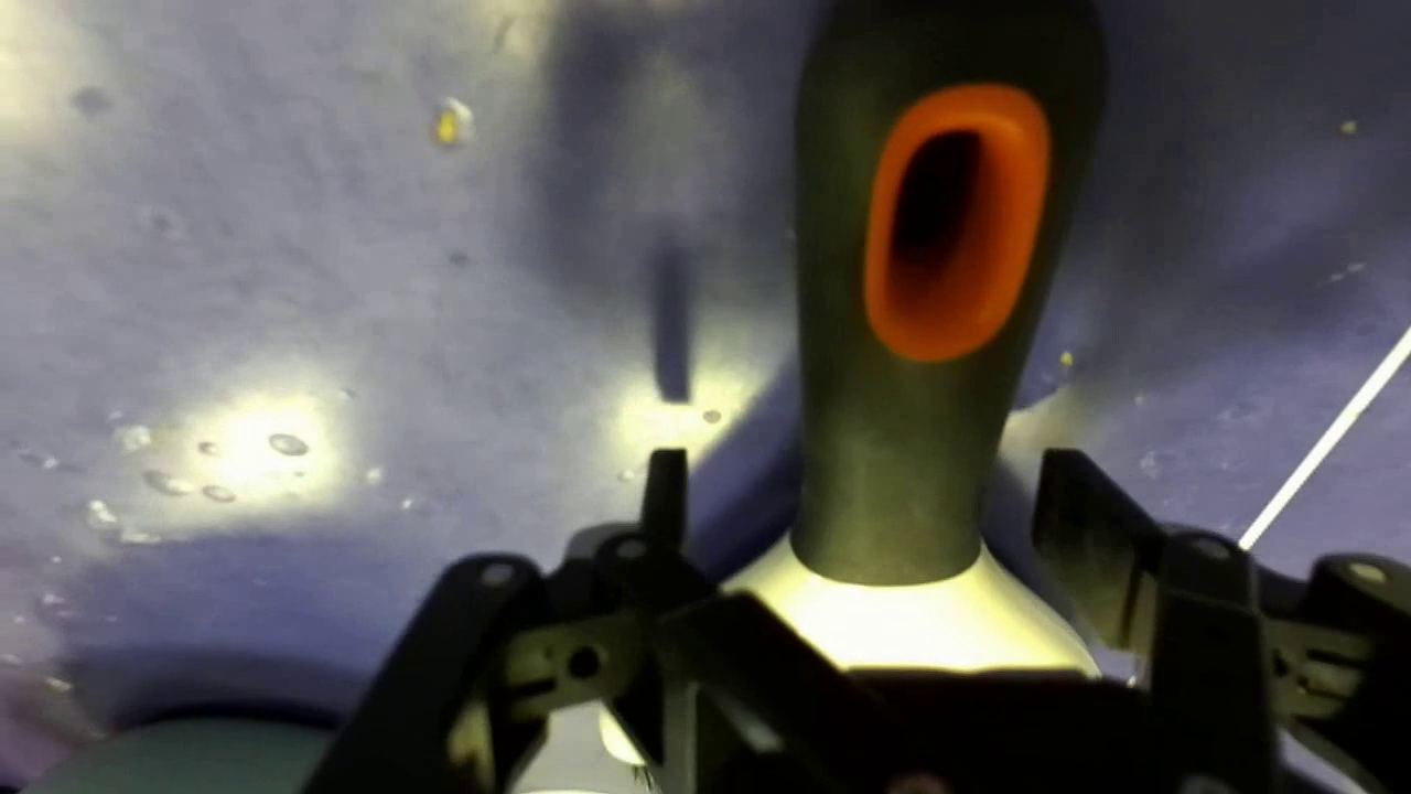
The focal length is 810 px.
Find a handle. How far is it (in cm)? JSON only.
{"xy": [952, 86], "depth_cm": 8.8}
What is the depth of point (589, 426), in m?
0.167
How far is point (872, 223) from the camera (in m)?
0.098
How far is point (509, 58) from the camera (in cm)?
11.0
